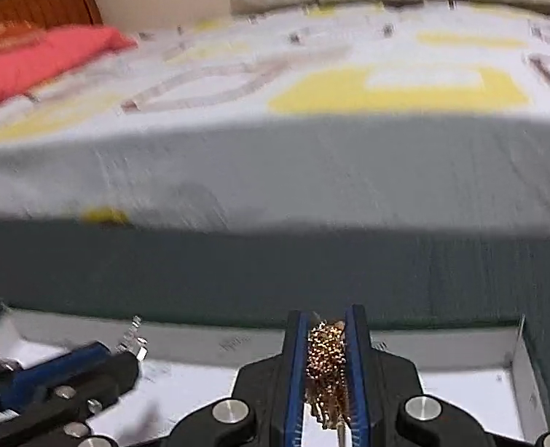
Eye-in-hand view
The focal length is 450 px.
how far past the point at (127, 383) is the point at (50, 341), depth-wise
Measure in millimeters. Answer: 103
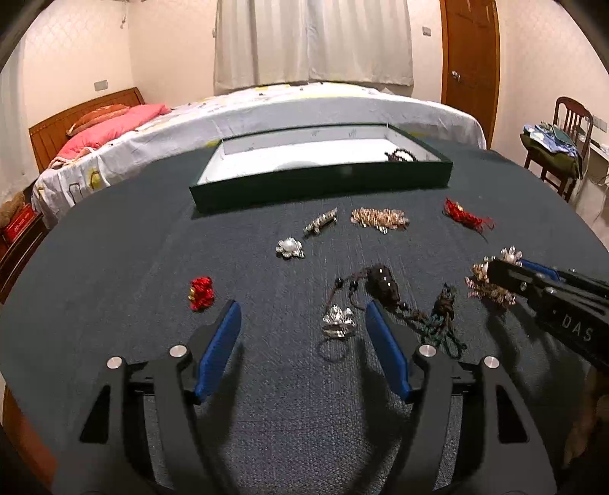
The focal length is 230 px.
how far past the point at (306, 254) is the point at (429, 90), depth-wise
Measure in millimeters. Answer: 1397
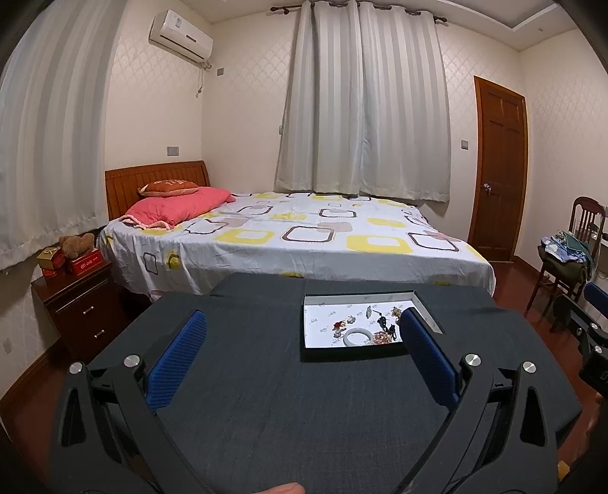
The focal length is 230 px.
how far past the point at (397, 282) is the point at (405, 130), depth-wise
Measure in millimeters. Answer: 1013
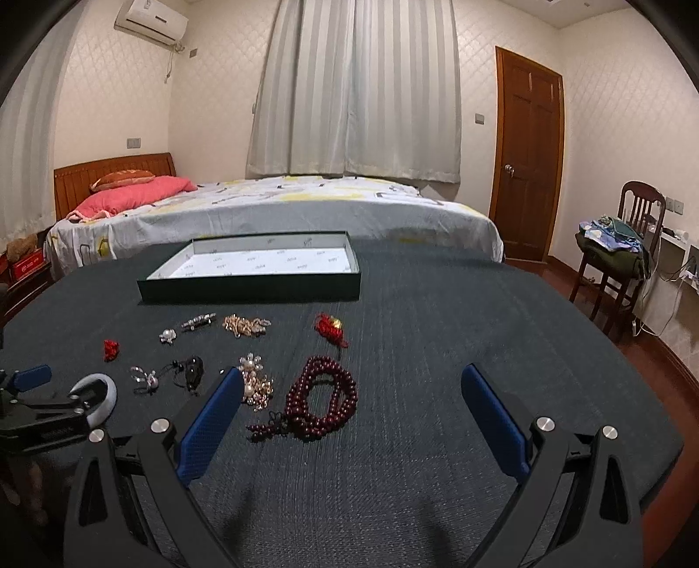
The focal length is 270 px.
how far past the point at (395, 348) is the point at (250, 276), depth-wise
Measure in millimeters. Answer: 56
